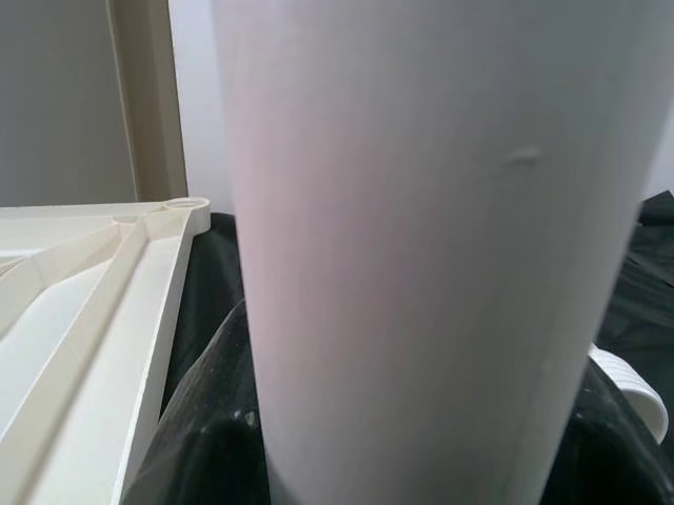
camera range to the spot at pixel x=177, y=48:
584 mm
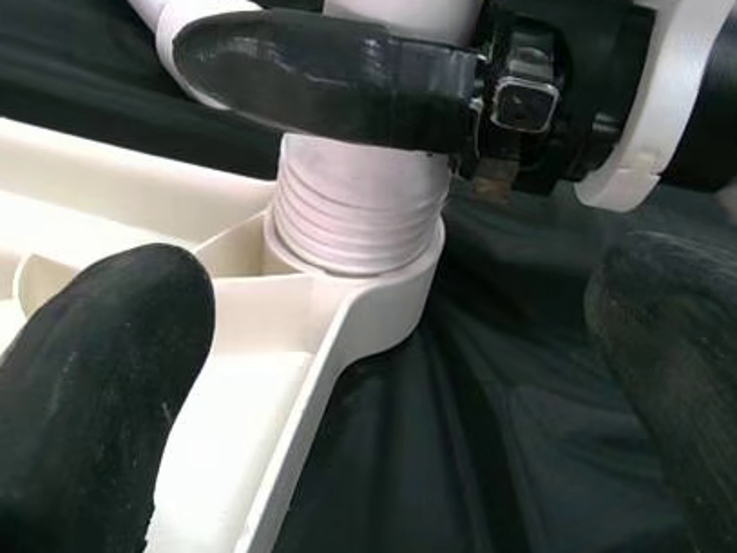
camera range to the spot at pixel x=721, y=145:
158 mm
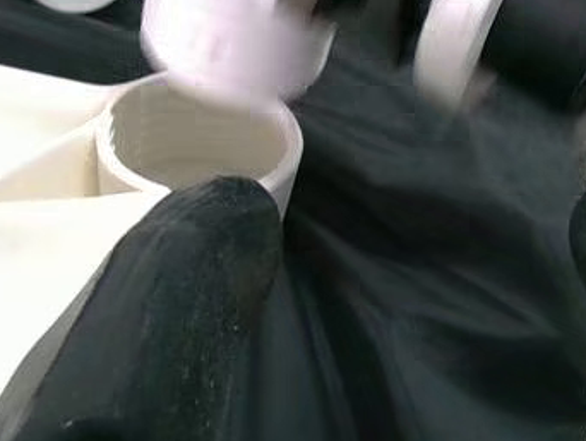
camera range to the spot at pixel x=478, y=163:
253 mm
